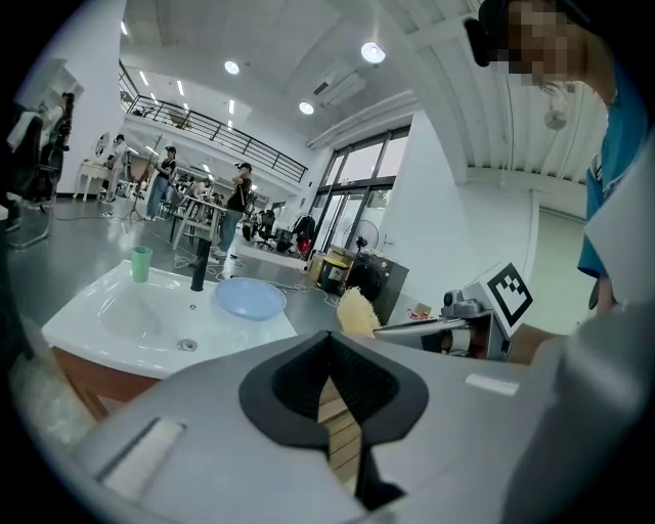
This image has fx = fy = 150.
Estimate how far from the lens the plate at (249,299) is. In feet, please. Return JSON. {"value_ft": 1.7}
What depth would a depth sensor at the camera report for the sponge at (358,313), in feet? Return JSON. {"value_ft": 0.5}
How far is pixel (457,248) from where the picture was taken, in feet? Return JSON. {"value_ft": 5.7}
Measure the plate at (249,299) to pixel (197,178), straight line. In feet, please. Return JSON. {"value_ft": 21.2}
